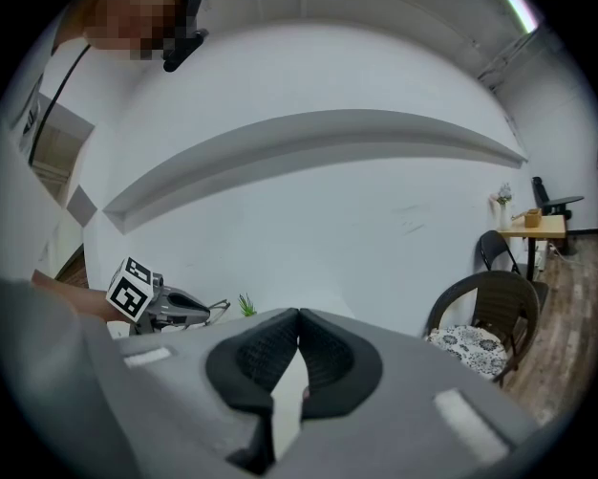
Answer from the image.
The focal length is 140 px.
the spot at x=184, y=311 depth from viewpoint	22.1 cm
the spot at x=256, y=170 to the spot at x=360, y=292 dist	71.1 cm
the spot at x=289, y=182 camera distance	59.4 cm
depth to the spot at x=330, y=200	59.4 cm
